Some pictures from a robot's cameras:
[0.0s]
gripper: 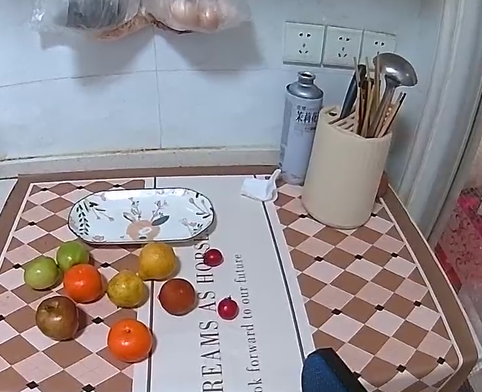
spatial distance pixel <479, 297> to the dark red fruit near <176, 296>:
63.1 cm.
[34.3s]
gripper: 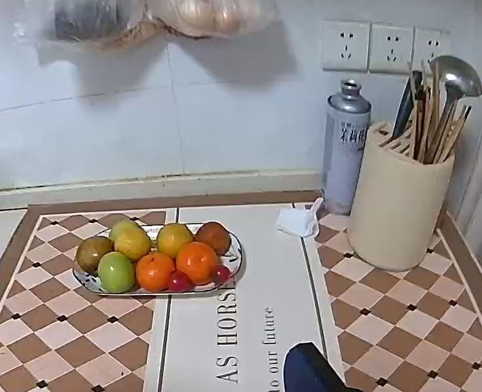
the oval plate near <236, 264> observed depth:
62.8 cm.
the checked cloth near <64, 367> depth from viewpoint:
48.3 cm.
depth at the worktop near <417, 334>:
54.1 cm.
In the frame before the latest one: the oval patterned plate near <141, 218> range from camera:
75.7 cm.
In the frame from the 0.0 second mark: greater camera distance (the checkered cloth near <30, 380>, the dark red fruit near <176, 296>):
The dark red fruit.
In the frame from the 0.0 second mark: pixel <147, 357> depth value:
52.8 cm.
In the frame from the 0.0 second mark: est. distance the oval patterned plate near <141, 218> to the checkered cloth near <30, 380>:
37.6 cm.
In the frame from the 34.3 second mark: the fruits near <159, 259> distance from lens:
58.4 cm.
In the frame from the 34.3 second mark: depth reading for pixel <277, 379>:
48.7 cm.
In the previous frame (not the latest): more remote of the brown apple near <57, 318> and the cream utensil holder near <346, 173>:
The cream utensil holder.
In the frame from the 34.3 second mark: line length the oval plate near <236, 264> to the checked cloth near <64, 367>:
30.3 cm.
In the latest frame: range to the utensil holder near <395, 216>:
58.8 cm.
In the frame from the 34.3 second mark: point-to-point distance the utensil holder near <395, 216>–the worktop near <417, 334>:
17.7 cm.
